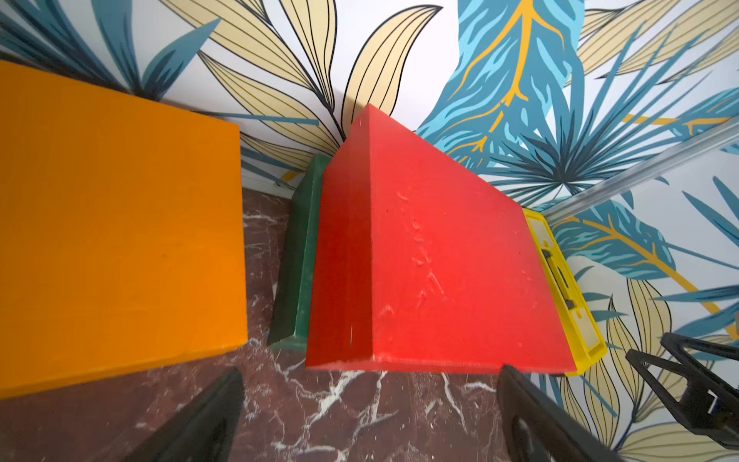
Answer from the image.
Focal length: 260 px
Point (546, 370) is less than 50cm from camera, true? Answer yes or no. yes
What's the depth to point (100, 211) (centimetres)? Somewhere near 22.1cm.
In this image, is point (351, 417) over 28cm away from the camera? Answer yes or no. yes
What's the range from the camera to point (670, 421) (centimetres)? It's roughly 50.6cm from the lens.
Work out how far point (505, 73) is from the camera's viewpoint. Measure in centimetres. I'd estimate 36.5cm.
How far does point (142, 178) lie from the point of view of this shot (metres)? 0.249m or so.
